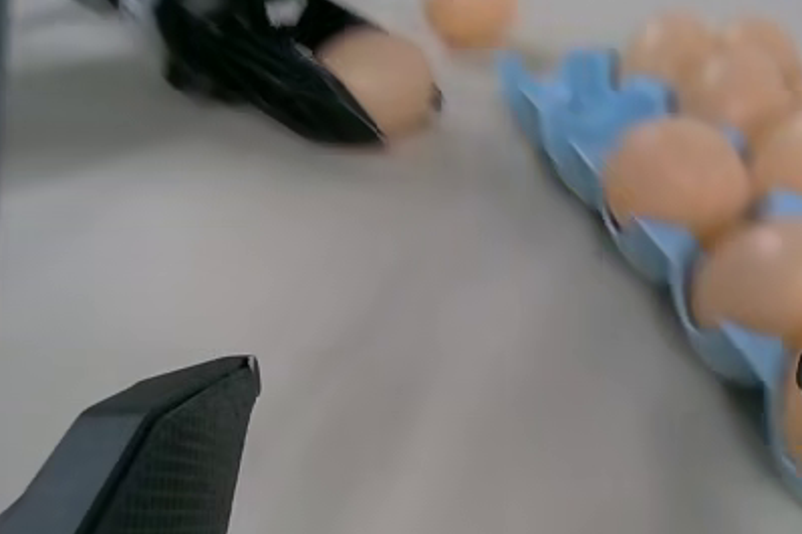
[request] Quick one: is the egg seen at 674,170 under 2 cm wide? Return a boolean.
[reply] false
[request] How far away from the viewer does the egg seen at 674,170 sit in cm? Leave out the unit.
[reply] 23.5
